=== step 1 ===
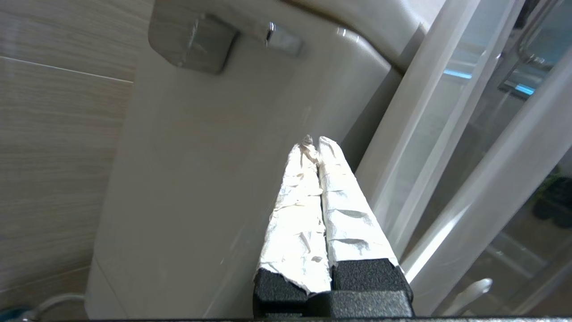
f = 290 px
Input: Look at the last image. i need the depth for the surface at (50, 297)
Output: 44.3 centimetres
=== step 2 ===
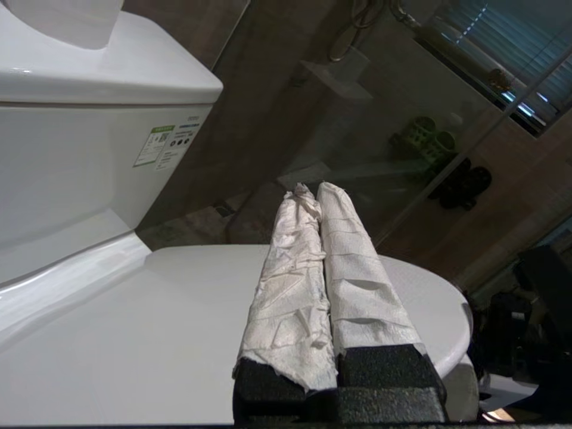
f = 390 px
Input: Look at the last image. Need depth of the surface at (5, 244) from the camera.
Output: 41.7 centimetres
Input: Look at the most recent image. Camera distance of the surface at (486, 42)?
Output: 153.2 centimetres
